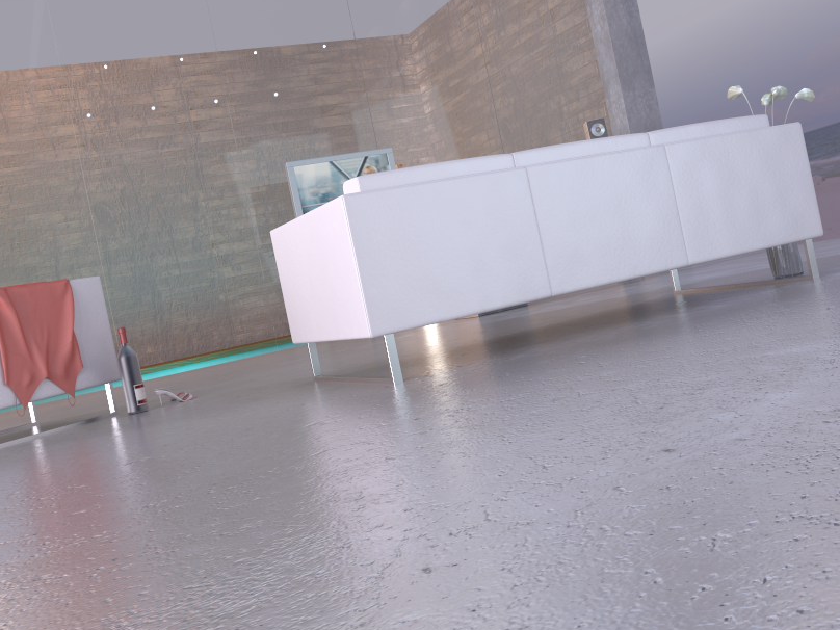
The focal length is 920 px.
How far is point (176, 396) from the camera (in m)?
4.70
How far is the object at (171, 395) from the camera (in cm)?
492.2
